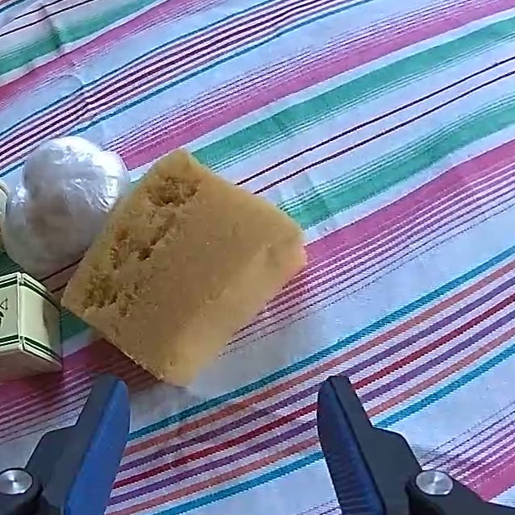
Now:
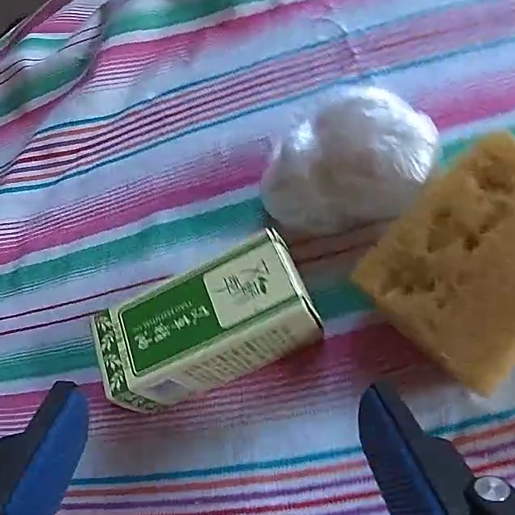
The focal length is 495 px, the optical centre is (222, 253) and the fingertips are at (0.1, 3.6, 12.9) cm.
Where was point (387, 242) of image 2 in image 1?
[83, 268]
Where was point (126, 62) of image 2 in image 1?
out of view
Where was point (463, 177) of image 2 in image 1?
[139, 200]
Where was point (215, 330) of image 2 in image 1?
out of view
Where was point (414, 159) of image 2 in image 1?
[98, 194]
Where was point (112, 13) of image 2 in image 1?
out of view
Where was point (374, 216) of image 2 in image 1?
[83, 247]
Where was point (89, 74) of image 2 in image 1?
out of view
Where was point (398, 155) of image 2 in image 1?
[83, 193]
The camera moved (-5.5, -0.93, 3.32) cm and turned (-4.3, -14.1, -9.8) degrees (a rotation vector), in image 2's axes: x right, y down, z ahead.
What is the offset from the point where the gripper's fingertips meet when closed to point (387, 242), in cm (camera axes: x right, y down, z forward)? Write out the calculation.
Match in image 1: (83, 268)
Lens distortion: small
With the camera's turn undone = (83, 268) rotated by (4.3, 14.1, 9.8) degrees = (210, 218)
Shift in x = 210 − 387 = -177 px
Pixels from centre = 210 − 222 = -12 px
Depth = (focal length × move right − pixels from centre × move ahead) ÷ shift = (495 × (-5.5) − (-12) × 3.32) ÷ (-177) = (-2722.5 − (-39.84)) ÷ (-177) = -2682.66 ÷ (-177) = 15.2 cm
Right of the camera ≈ 5.2 cm
Down from the camera ≈ -0.3 cm
From the fingertips = (right, down, depth) − fingertips = (5.2, -0.3, 15.2) − (0.1, 3.6, 12.9) = (5.1, -3.9, 2.3) cm
Between the fingers? no
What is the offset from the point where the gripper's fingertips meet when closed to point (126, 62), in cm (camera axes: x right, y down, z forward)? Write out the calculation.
Match in image 1: out of view, so can't triangulate
Estimated depth ≈ 25.1 cm
Right of the camera ≈ -5.2 cm
Down from the camera ≈ -10.4 cm
From the fingertips = (right, down, depth) − fingertips = (-5.2, -10.4, 25.1) − (0.1, 3.6, 12.9) = (-5.3, -14.0, 12.2) cm
Between the fingers? no
